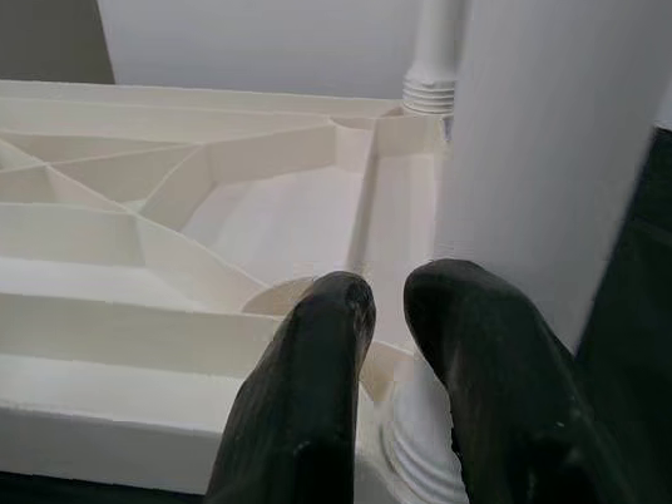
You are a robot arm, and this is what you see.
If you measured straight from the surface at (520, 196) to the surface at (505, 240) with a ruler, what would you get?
0.009 m.
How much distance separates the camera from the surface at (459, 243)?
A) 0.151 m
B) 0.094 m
B
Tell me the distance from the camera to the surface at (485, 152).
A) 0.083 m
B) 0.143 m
A
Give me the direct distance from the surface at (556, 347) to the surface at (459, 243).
0.032 m.
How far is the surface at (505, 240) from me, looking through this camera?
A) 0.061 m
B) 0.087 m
B
